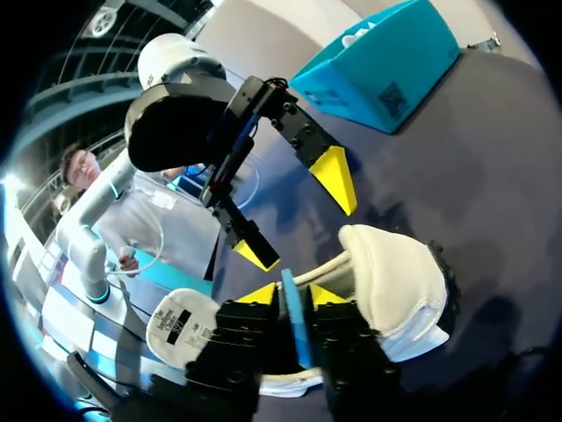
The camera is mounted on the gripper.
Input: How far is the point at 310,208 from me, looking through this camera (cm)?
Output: About 32 centimetres
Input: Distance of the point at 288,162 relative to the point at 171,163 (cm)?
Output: About 42 centimetres
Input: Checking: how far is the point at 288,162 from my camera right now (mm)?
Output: About 516 millimetres
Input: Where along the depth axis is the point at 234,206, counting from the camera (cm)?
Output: About 17 centimetres
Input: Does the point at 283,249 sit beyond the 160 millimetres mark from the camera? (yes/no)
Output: Yes
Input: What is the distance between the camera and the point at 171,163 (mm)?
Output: About 121 millimetres
